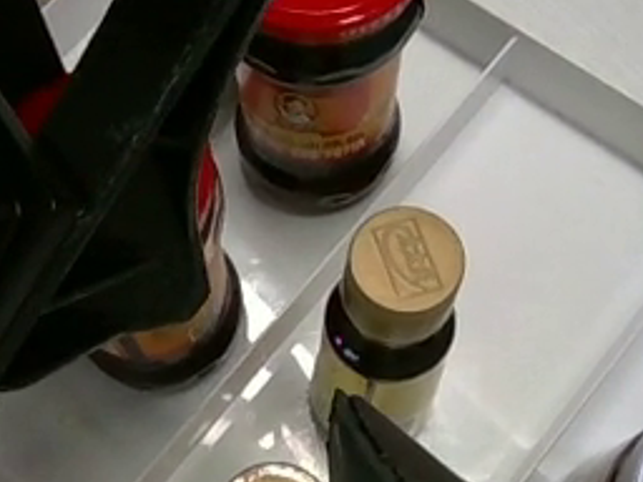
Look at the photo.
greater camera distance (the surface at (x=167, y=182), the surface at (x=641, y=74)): surface at (x=641, y=74)
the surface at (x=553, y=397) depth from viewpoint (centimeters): 38.2
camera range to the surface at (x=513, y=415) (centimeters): 37.9
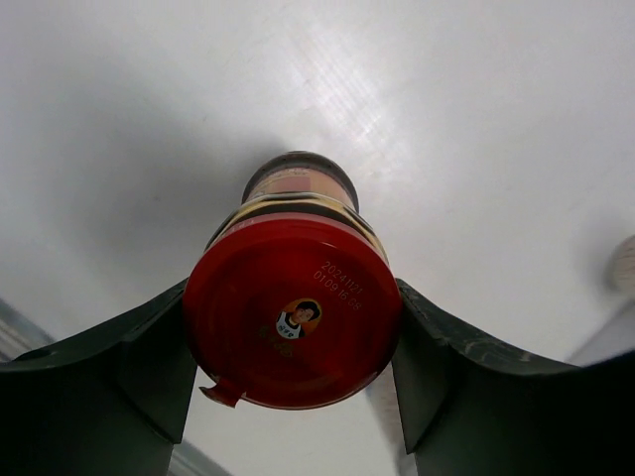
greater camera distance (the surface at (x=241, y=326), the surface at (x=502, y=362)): surface at (x=241, y=326)
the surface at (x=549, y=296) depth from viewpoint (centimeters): 34.8
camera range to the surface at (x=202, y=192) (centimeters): 27.7
